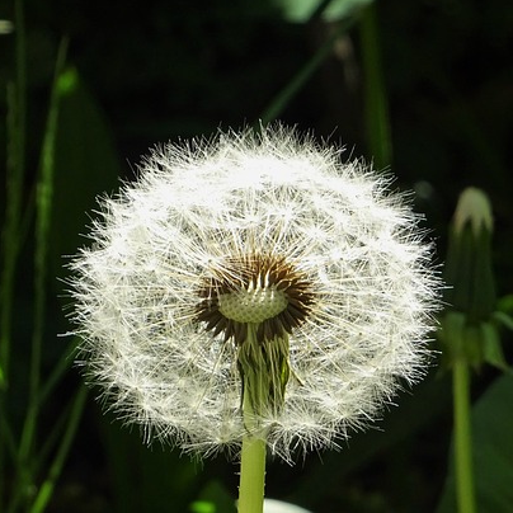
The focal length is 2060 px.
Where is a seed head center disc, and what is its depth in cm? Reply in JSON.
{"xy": [252, 305], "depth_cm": 24.5}
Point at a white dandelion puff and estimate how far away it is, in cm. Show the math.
Pixel: (254, 293)
Opposite edges: (74, 309), (437, 281)
Span in the image = √((437 - 74)² + (309 - 281)²) = 364 px
True span ≈ 4.6 cm
Distance from the camera = focal length · true span / span in the image = 2060 · 4.6 / 364 = 26.0 cm
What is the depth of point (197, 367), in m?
0.259
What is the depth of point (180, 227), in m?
0.263
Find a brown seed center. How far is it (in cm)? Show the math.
Pixel: (255, 299)
Opposite edges: (199, 307), (311, 291)
Span in the image = √((311 - 199)² + (307 - 291)²) = 113 px
True span ≈ 1.4 cm
Distance from the camera = focal length · true span / span in the image = 2060 · 1.4 / 113 = 25.5 cm
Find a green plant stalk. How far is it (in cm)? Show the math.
Pixel: (42, 272)
Opposite edges: (27, 493), (65, 39)
Span in the image = √((65 - 27)² + (493 - 39)²) = 456 px
True span ≈ 6.8 cm
Distance from the camera = focal length · true span / span in the image = 2060 · 6.8 / 456 = 30.7 cm
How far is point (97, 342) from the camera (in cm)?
26.5
